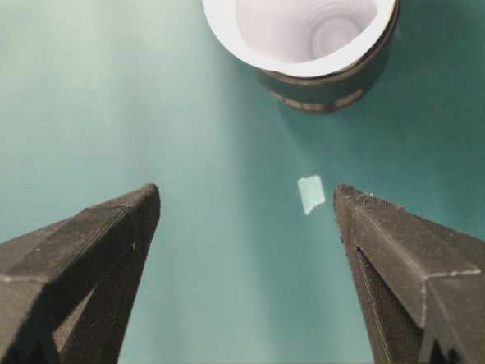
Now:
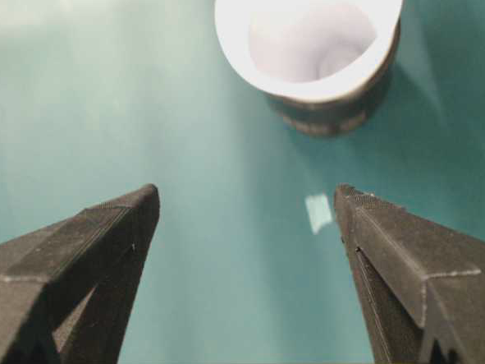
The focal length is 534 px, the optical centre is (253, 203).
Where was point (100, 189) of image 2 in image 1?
[81, 171]
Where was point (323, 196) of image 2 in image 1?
[316, 176]
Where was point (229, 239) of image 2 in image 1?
[218, 223]
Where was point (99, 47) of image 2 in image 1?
[76, 19]
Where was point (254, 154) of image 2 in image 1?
[244, 134]
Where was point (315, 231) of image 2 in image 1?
[307, 212]
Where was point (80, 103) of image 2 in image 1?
[57, 80]
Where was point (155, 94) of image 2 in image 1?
[137, 69]
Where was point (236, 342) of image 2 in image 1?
[227, 330]
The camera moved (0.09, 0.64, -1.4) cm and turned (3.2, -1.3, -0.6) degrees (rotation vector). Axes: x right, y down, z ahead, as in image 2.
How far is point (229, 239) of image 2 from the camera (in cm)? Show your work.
Same point in image 1: (218, 223)
Lens distortion: small
With the camera's turn undone = (218, 223) rotated by (-3.2, 1.3, 0.6) degrees = (230, 253)
Disparity in y = 253 − 239 = 14 px
Pixels from centre = 253 − 203 = 50 px
Depth = (focal length × move down − pixels from centre × move ahead) ÷ disparity = (534 × 0.64 − 50 × (-1.4)) ÷ 14 = (341.76 − (-70)) ÷ 14 = 411.76 ÷ 14 = 29.4 cm
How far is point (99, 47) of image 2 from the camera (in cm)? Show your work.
Same point in image 1: (76, 19)
Lens distortion: small
With the camera's turn undone = (76, 19) rotated by (-3.2, 1.3, 0.6) degrees = (94, 51)
Disparity in x = 94 − 99 = -5 px, too small to triangulate
Depth by eye ≈ 32.6 cm
